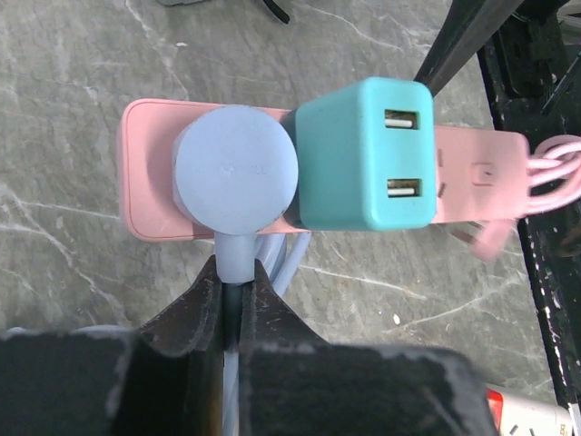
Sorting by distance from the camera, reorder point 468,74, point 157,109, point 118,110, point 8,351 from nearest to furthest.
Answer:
1. point 8,351
2. point 157,109
3. point 118,110
4. point 468,74

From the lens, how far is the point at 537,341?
0.362 m

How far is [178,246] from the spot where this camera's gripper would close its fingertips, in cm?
16.4

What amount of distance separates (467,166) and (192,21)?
0.853ft

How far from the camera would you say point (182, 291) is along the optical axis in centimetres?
29.4

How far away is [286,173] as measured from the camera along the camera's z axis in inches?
4.21

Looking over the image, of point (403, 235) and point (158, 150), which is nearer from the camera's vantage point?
point (158, 150)

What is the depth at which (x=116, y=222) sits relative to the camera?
28.9cm

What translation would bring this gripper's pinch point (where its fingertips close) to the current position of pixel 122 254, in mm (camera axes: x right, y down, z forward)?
(-108, 9, 138)

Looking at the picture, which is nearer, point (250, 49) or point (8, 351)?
point (8, 351)

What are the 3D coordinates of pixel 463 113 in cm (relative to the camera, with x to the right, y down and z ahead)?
(16.0, -9.8, 38.0)

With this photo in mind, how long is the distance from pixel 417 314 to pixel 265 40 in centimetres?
26.9

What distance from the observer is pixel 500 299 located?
359 millimetres

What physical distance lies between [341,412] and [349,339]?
11.96 inches

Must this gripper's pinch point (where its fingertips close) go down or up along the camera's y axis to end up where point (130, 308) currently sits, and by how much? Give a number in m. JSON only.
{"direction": "down", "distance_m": 0.049}

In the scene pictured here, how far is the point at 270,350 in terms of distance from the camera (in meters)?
0.034

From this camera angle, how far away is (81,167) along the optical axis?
28.8cm

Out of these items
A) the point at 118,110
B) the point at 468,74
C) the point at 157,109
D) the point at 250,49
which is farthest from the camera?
the point at 468,74

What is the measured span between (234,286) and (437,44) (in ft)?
0.377

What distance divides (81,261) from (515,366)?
0.370 meters

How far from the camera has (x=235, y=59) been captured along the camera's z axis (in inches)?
13.08

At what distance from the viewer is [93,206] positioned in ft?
0.939

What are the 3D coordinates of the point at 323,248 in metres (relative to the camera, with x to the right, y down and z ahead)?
(0.026, 0.025, 0.326)

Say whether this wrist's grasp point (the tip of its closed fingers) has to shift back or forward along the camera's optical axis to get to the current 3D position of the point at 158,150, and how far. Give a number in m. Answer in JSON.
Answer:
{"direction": "back", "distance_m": 0.033}

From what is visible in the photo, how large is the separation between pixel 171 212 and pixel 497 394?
0.264m

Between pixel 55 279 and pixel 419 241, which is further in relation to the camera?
pixel 419 241

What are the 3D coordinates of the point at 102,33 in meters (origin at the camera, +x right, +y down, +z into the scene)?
(-0.155, -0.152, 0.307)
